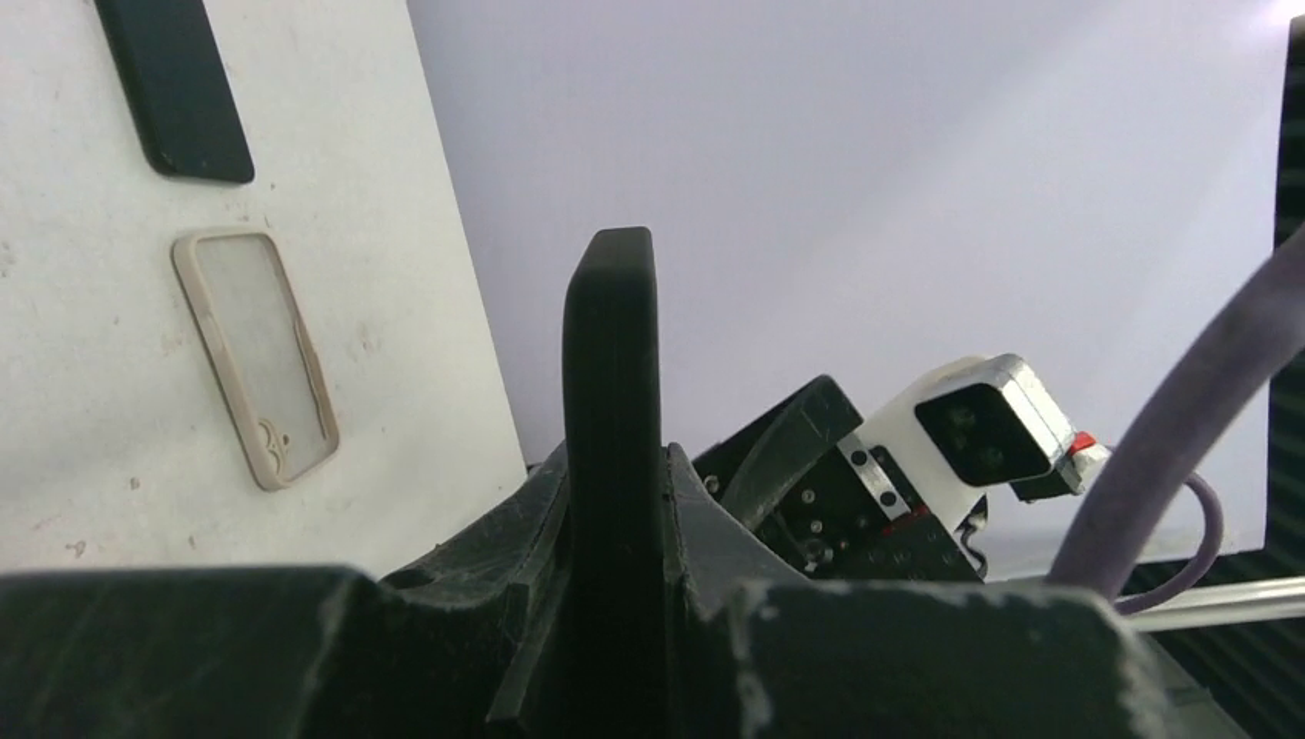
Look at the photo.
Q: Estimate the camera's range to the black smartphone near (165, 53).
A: 35.9 cm
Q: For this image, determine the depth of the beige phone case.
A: 39.0 cm
